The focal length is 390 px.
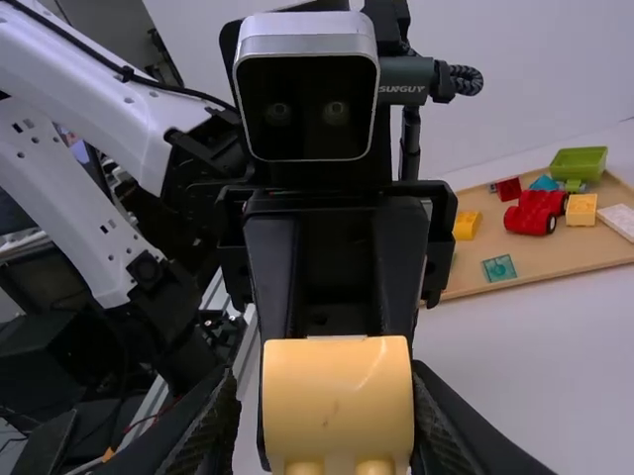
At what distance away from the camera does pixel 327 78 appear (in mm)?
110

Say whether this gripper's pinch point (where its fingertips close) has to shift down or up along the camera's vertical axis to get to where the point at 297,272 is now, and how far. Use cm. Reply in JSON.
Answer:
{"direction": "up", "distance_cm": 2.5}

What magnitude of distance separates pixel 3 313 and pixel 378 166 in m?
2.208

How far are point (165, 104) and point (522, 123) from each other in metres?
0.674

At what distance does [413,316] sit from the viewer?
0.400 feet

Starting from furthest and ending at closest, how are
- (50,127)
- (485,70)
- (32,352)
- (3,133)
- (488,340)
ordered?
(32,352) → (485,70) → (488,340) → (50,127) → (3,133)

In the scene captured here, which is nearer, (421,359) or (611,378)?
(611,378)

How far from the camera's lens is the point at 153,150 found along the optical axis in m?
0.248

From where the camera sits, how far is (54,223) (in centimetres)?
34.1

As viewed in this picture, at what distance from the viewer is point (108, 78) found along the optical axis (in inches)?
10.01

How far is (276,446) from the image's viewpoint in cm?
8.2

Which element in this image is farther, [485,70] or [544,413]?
[485,70]

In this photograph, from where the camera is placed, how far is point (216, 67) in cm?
72.8

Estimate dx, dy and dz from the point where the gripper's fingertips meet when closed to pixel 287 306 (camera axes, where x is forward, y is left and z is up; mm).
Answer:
(28, 10, 15)

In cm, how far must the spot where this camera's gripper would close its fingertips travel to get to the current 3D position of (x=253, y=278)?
4.9

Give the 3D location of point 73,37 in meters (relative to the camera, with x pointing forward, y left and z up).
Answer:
(0.260, 0.165, 0.139)

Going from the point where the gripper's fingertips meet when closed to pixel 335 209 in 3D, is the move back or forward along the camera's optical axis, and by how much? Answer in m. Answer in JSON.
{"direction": "forward", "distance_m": 0.049}

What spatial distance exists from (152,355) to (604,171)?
26.32 inches

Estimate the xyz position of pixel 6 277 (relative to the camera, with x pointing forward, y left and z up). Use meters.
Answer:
(1.689, 1.370, -0.156)

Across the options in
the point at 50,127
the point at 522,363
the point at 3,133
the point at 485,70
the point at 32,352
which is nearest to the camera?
the point at 3,133

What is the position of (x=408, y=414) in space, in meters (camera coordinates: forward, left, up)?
(0.081, -0.019, -0.036)

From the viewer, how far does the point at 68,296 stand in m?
1.722

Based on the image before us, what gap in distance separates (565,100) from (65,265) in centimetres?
181.9

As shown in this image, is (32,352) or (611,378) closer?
(611,378)

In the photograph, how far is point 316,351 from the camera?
0.282 ft

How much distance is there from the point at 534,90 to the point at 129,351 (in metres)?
0.751

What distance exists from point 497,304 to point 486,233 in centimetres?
14.9
